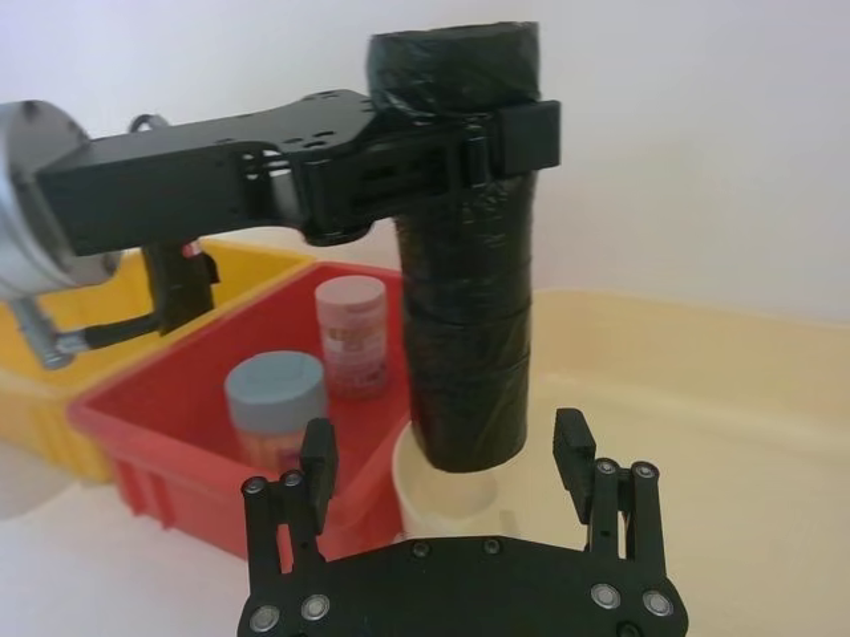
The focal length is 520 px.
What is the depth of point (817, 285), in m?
0.364
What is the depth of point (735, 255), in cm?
37.7
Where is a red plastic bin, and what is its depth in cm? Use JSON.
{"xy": [157, 418], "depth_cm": 31.4}
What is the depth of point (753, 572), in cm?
26.3
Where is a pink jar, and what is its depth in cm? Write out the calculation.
Location: (349, 301)
Endpoints: (350, 276), (352, 397)
Size in the image = √((352 - 350)² + (397 - 276)²) = 121 px
Real size ≈ 8.8 cm
Depth = focal length · real size / size in the image = 520 · 8.8 / 121 = 37.8 cm
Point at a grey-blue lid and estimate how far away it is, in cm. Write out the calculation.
Location: (275, 392)
Endpoints: (227, 399), (325, 386)
Size in the image = √((325 - 227)² + (399 - 386)²) = 99 px
Real size ≈ 4.7 cm
Depth = focal length · real size / size in the image = 520 · 4.7 / 99 = 24.7 cm
